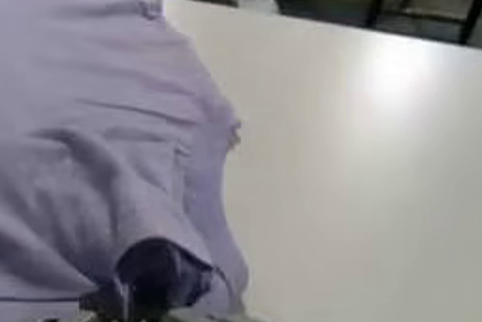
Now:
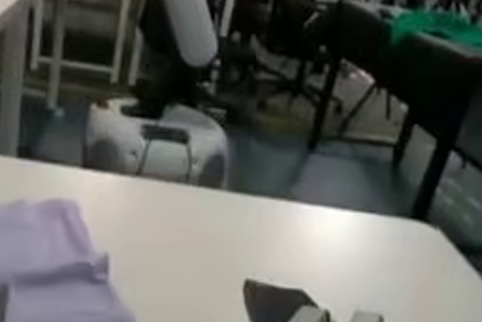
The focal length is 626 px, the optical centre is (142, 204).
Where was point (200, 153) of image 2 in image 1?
hidden
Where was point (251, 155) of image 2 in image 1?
hidden
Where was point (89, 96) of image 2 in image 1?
out of view
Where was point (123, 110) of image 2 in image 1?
out of view
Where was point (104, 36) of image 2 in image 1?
out of view
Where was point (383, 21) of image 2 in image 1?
out of view
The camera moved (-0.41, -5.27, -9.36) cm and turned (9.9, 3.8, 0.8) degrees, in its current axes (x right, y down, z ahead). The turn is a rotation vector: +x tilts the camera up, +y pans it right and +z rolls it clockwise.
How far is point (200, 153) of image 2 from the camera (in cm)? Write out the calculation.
In image 1: hidden, so can't triangulate
Depth ~ 231.9 cm
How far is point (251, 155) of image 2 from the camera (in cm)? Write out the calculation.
In image 1: hidden, so can't triangulate
Depth ~ 308.8 cm
